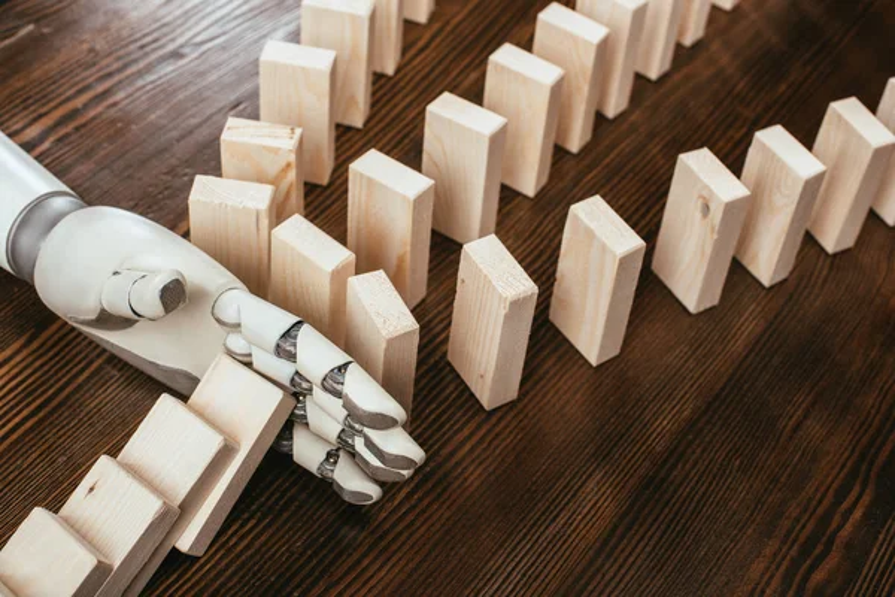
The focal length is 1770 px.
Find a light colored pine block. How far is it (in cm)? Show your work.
Position in the image: (243, 427)
Edge pixels: (202, 554), (251, 370)
Size in pixels = sqrt((251 - 202)^2 + (554 - 370)^2) = 190 px
Real size: about 8.3 cm
Depth = focal length * real size / size in pixels = 1770 * 8.3 / 190 = 77.3 cm
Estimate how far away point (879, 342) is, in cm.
88.8
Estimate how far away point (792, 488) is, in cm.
82.1
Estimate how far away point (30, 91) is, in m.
0.959
